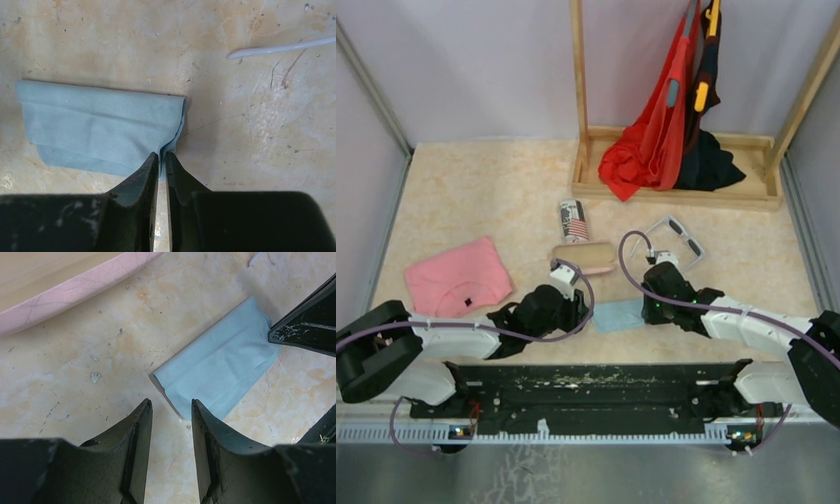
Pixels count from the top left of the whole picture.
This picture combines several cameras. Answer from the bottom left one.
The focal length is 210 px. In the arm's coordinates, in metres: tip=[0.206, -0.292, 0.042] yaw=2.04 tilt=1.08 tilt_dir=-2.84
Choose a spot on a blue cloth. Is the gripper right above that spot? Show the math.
Blue cloth: pixel (220, 370)
Spot straight below the gripper: (162, 406)
Offset right in the picture ≈ 0.057 m
Offset up in the picture ≈ 0.035 m
Picture right, in the arm's axes = (cos(yaw), sin(yaw)) = (cos(2.04), sin(2.04)) = (-0.452, 0.892)
Picture up, in the arm's axes = (-sin(yaw), cos(yaw)) = (-0.892, -0.452)
Move = offset right · picture right + offset up · picture up = 0.057 · (-0.452, 0.892) + 0.035 · (-0.892, -0.452) = (-0.057, 0.035) m
Target = tip + move = (0.206, -0.292) + (-0.057, 0.035) = (0.149, -0.257) m
Distance to move = √((-0.057)² + 0.035²) = 0.067 m
Lined up (within 0.02 m)? 0.067 ≥ 0.02, so no
